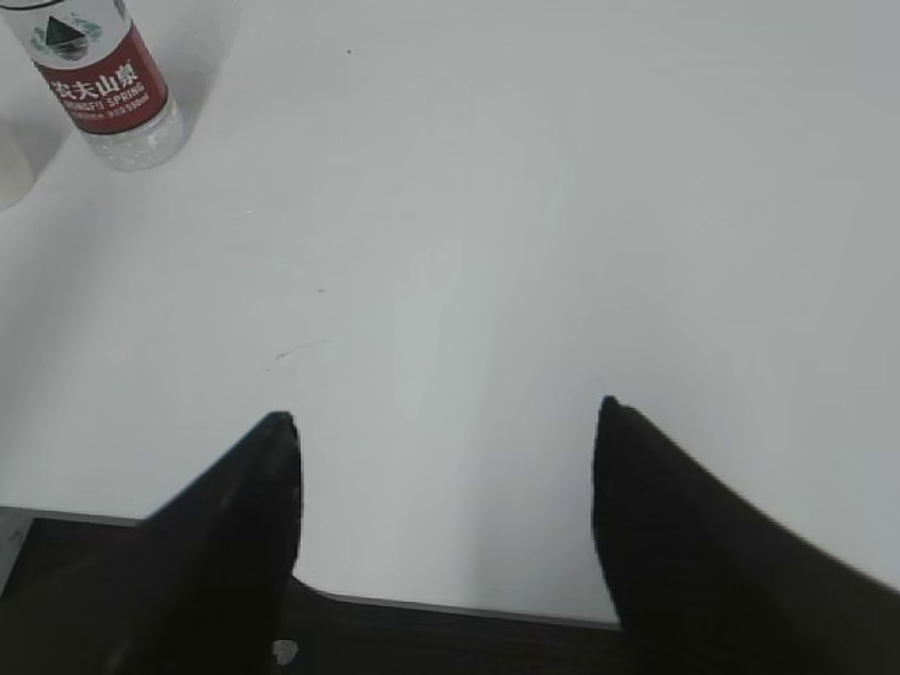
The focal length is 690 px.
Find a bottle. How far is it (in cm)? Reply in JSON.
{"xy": [103, 85], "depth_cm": 40.9}
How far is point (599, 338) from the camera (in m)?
0.377
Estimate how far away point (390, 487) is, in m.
0.340
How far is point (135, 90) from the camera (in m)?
0.423
